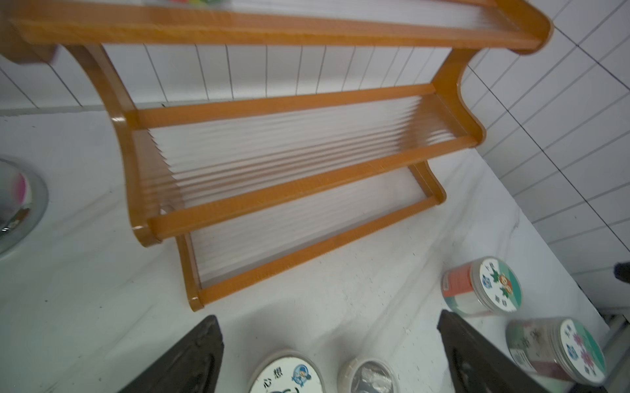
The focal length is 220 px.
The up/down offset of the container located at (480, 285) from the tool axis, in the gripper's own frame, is 7.0 inches down.
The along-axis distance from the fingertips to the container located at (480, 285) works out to 7.2 inches.
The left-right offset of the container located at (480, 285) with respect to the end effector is 9.2 inches right.
